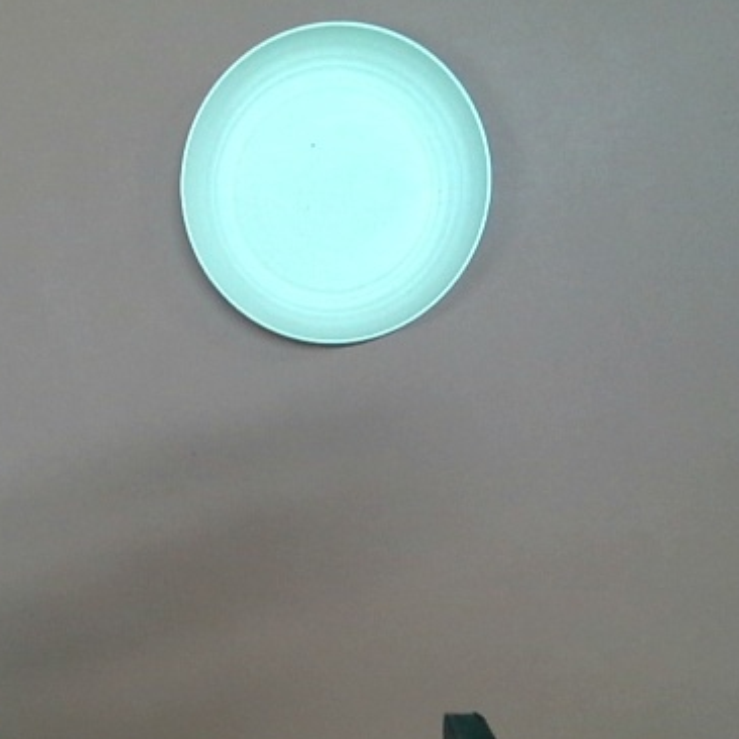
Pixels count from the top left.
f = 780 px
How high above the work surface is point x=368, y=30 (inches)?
0.8 in.
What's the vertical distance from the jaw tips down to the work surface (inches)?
18.2 in.
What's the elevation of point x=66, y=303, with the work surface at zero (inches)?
0.0 in.
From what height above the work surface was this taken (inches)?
24.0 in.
